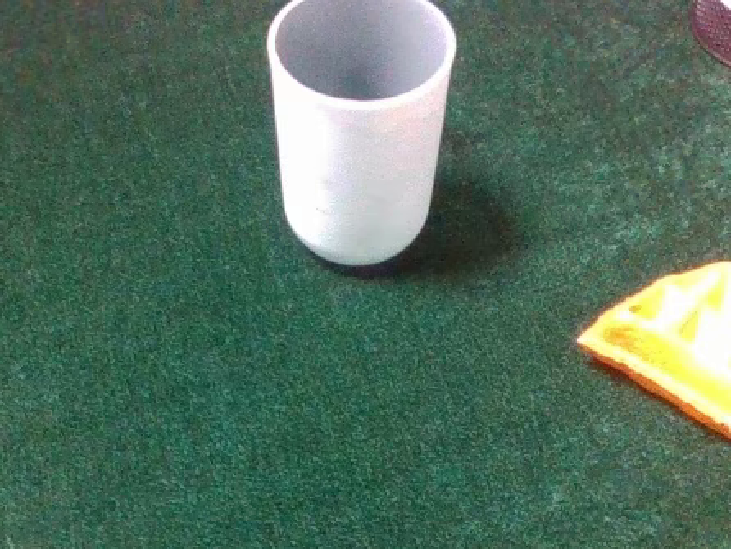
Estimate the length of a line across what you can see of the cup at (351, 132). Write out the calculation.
Physical size ~ 6.8 cm
Opposite edges: (276, 132), (441, 132)
Size in the image = 441 - 276 = 165 px
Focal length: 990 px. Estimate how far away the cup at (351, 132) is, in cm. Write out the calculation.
Depth = focal length * physical size / size in the image = 990 * 6.8 / 165 = 40.8 cm
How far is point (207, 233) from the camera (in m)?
0.476
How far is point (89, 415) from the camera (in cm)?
42.3
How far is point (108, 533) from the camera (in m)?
0.394
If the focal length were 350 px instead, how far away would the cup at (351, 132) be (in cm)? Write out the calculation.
Depth = focal length * physical size / size in the image = 350 * 6.8 / 165 = 14.4 cm
